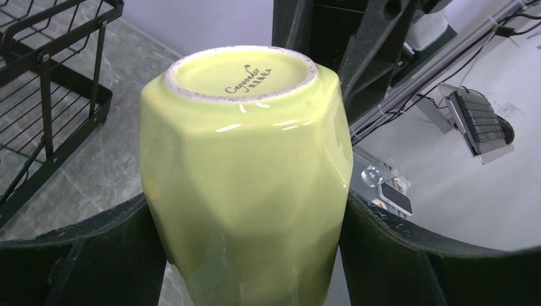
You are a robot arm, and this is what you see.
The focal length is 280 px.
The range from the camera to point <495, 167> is 43.3 inches.
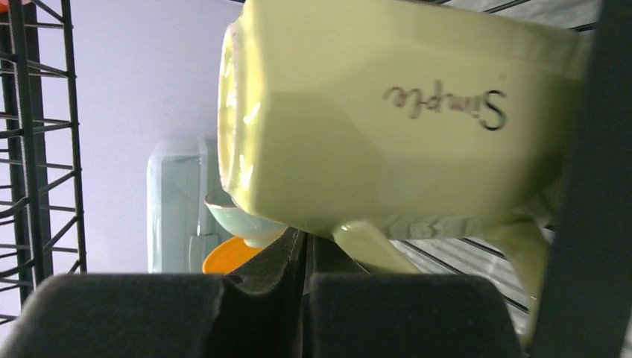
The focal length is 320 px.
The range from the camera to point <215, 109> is 31.5 inches.
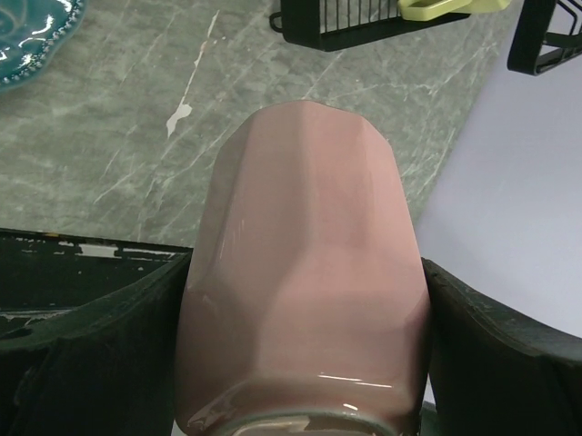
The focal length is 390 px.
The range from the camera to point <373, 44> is 19.1 inches.
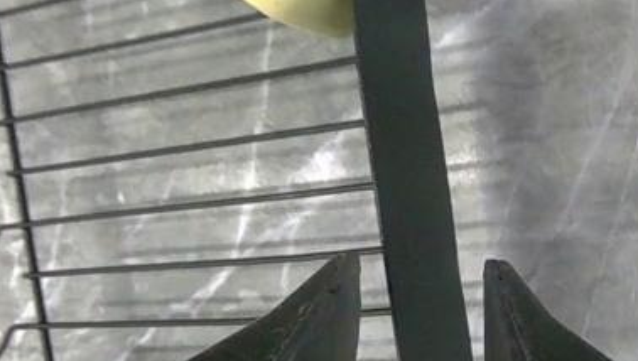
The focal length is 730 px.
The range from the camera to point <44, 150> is 11.6 inches.
